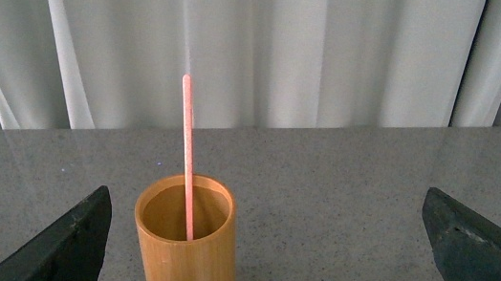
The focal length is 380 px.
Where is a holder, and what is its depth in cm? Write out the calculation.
Location: (186, 255)
Edge pixels: (141, 255), (234, 255)
Size in pixels = 234 − 141 = 93 px
True size ≈ 7.5 cm
Distance from the camera = focal length × true size / size in pixels = 380 × 7.5 / 93 = 30.6 cm
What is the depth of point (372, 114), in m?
0.67
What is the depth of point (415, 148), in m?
0.60
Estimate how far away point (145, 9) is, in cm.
58.7
